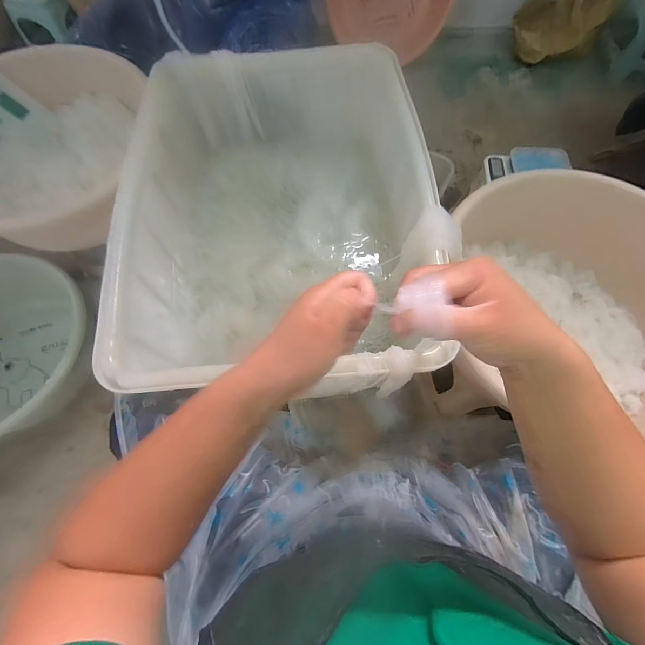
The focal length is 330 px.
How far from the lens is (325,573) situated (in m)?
0.242

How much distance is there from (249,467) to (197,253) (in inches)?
18.63

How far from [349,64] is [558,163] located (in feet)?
1.748

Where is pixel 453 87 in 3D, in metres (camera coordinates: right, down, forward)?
(0.587, -1.054, 1.467)

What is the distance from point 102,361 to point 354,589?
408 mm

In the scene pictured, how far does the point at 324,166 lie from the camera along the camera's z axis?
2.611 ft

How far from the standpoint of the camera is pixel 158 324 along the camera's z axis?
582 millimetres

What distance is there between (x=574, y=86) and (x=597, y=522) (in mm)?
2034

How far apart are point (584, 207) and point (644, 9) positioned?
1742mm

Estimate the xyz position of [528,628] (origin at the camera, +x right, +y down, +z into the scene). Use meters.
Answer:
(0.122, 0.182, 0.194)

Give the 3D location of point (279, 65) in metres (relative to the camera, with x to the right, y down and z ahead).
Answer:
(-0.092, -0.549, 0.698)

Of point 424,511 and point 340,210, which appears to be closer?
point 424,511

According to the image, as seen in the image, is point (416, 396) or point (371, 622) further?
point (416, 396)

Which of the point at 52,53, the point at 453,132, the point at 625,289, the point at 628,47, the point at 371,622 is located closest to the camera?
the point at 371,622

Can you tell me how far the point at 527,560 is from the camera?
1.323 ft

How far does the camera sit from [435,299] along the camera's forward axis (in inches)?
8.19

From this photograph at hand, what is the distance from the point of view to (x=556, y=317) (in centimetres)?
63.5

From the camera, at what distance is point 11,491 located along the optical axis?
814mm

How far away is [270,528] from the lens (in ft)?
1.378

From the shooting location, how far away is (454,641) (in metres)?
0.191

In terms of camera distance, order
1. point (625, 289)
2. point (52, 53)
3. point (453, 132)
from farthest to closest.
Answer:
point (453, 132) > point (52, 53) > point (625, 289)

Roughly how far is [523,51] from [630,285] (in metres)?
1.445
